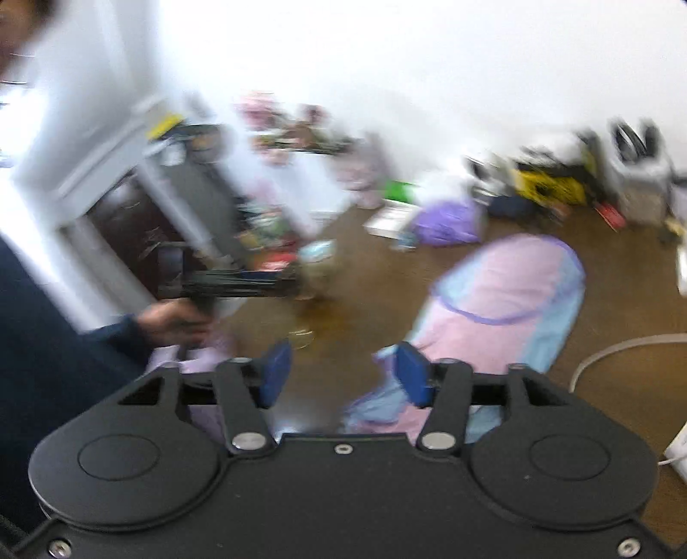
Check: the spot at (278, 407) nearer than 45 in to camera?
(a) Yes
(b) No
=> a
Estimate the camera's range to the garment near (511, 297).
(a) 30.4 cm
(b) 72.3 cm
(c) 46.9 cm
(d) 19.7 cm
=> c
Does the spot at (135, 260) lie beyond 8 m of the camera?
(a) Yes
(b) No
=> b
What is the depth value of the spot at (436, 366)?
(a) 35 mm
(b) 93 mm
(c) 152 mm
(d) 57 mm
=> b
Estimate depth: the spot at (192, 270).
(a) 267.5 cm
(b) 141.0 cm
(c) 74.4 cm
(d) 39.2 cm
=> d
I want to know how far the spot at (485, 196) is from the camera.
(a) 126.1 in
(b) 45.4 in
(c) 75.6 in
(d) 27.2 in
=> d
